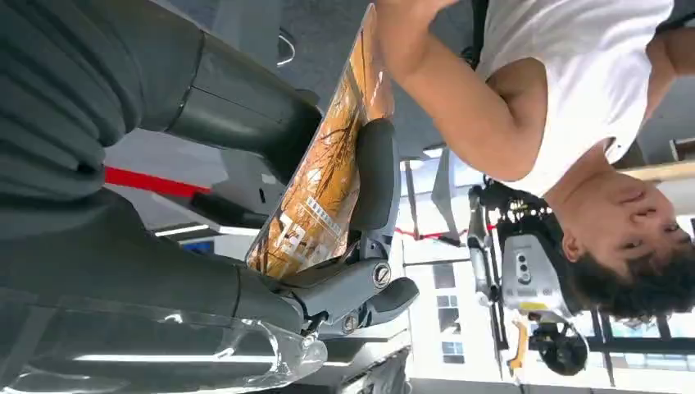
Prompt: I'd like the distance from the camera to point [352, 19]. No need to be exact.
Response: 168 cm.

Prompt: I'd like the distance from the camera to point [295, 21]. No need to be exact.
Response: 166 cm.

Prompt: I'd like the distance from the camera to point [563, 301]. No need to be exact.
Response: 149 cm.

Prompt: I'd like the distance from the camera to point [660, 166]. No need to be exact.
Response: 197 cm.

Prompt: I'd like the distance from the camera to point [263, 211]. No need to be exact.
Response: 104 cm.

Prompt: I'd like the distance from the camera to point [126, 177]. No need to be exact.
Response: 107 cm.

